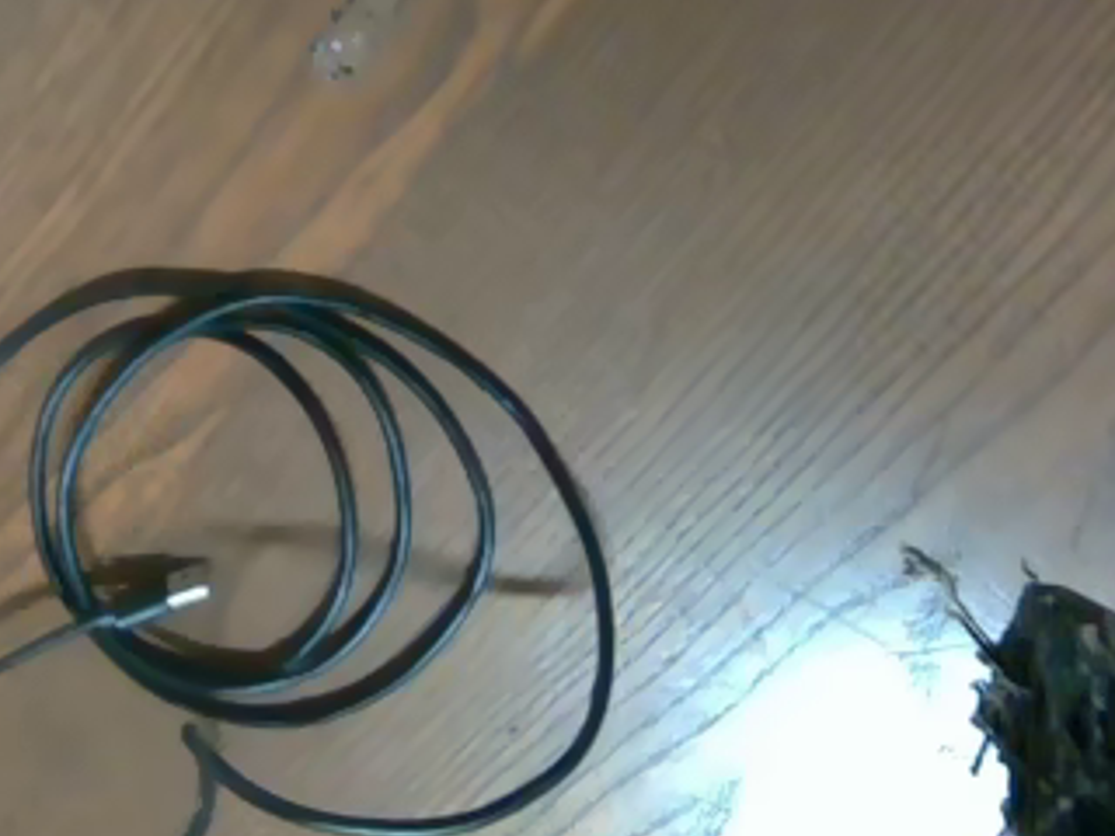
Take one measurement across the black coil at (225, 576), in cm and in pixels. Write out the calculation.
Physical size: about 17.6 cm
Edges: (156, 271), (280, 818)
Apparent size = sqrt((280 - 156)^2 + (818 - 271)^2) = 561 px
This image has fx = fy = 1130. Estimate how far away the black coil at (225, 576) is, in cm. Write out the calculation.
Depth = focal length * physical size / apparent size = 1130 * 17.6 / 561 = 35.5 cm
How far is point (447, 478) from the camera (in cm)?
33.5
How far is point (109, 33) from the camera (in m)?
0.36
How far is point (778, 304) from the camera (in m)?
0.31
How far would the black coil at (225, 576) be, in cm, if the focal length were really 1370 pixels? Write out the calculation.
Depth = focal length * physical size / apparent size = 1370 * 17.6 / 561 = 43.0 cm
